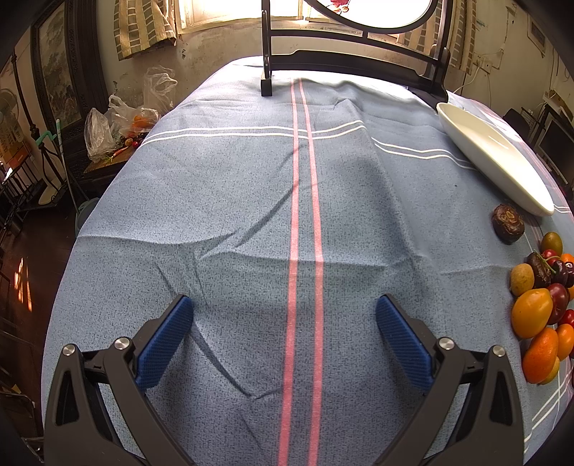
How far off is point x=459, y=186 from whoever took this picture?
16.7 cm
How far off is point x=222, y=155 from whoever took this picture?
17.6 cm
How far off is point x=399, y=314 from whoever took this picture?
8.4 cm
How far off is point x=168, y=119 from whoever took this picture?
21.4 cm
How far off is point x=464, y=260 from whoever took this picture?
12.1 cm
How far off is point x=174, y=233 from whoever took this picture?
13.0 cm
